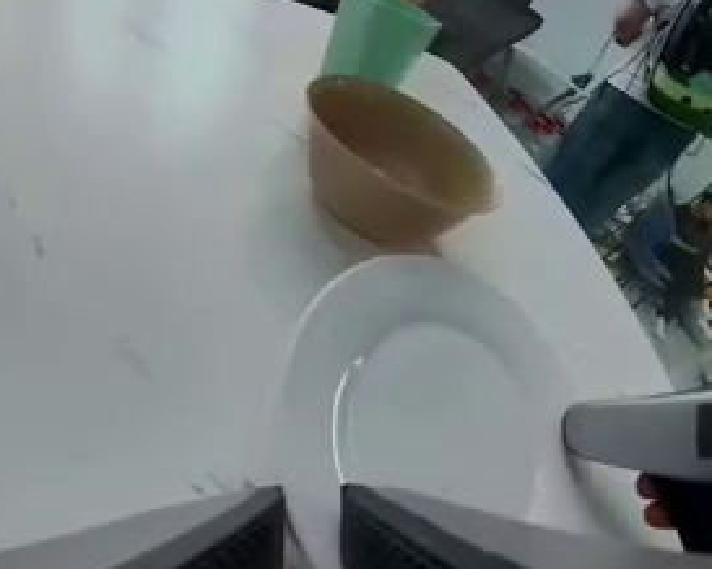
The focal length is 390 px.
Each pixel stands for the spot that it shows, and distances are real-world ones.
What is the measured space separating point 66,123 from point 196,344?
148 millimetres

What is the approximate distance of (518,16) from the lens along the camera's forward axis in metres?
1.53

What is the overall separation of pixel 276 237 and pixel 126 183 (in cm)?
7.7

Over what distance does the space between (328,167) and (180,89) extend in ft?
0.44

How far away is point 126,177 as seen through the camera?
0.17m

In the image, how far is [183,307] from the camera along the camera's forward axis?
0.14 meters

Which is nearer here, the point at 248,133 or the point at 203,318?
the point at 203,318

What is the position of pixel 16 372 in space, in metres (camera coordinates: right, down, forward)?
(-0.108, 0.028, 0.097)

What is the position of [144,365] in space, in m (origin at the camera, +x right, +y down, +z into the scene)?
(-0.072, 0.028, 0.121)

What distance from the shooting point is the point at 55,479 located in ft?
0.29

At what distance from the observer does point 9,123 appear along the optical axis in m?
0.15

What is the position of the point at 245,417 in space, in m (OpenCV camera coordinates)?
(-0.038, 0.046, 0.127)

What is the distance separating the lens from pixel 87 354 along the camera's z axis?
113 mm

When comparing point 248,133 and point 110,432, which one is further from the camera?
point 248,133

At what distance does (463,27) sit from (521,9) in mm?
313

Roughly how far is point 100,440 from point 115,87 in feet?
0.70

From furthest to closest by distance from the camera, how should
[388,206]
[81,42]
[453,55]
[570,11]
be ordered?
[570,11] > [453,55] > [81,42] > [388,206]

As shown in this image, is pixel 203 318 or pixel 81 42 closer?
pixel 203 318

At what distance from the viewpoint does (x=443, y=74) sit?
52.8 centimetres

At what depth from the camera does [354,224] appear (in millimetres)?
205

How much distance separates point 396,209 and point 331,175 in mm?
35

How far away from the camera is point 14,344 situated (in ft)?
0.33

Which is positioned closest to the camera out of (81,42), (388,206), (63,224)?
(63,224)
